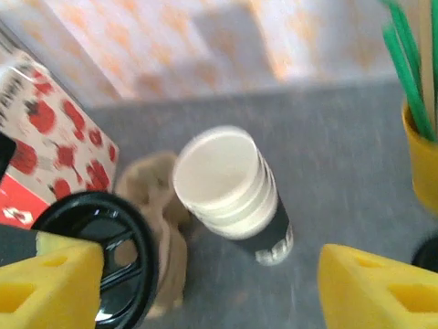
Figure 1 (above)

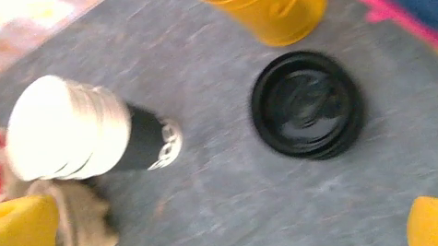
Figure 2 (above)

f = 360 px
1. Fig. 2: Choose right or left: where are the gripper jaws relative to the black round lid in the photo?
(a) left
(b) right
(a)
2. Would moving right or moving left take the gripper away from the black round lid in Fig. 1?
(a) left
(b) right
(b)
